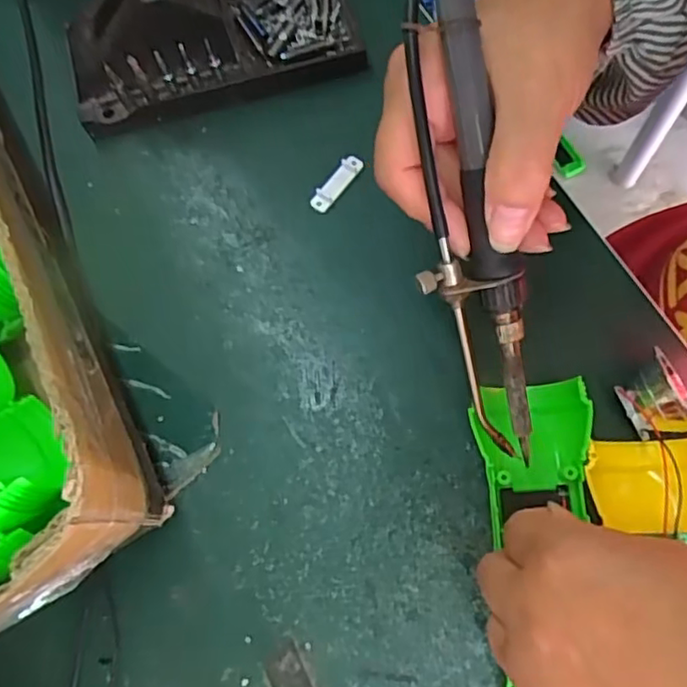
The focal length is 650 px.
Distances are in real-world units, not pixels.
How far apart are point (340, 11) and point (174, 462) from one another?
10.54 inches

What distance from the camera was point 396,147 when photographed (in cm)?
22.1

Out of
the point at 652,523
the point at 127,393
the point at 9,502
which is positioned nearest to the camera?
the point at 9,502

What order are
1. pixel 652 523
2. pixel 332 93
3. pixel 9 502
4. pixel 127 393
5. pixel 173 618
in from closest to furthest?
pixel 9 502 < pixel 652 523 < pixel 173 618 < pixel 127 393 < pixel 332 93

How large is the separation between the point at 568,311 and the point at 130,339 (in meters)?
0.23

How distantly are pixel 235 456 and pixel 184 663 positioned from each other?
0.09m

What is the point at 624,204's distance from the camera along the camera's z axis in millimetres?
1094

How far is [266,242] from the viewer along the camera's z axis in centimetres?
34.0

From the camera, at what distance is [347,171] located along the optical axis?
34.7 centimetres

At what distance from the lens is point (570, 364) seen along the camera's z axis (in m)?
0.35

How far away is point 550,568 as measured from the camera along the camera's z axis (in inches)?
8.16

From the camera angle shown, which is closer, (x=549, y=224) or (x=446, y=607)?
(x=549, y=224)

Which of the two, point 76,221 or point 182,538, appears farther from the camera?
point 76,221

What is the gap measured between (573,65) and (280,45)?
0.691 ft

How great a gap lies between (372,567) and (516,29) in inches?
8.83

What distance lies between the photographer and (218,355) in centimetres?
32.7

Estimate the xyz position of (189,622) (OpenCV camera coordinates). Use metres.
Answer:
(-0.065, 0.118, 0.292)

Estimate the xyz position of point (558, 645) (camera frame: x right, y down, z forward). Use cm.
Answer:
(6.6, 9.3, 20.1)

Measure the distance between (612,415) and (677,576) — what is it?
0.375ft

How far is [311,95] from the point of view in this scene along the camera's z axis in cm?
37.1

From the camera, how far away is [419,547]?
11.47 inches

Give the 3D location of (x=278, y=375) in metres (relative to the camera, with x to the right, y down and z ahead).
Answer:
(-0.031, 0.015, 0.320)
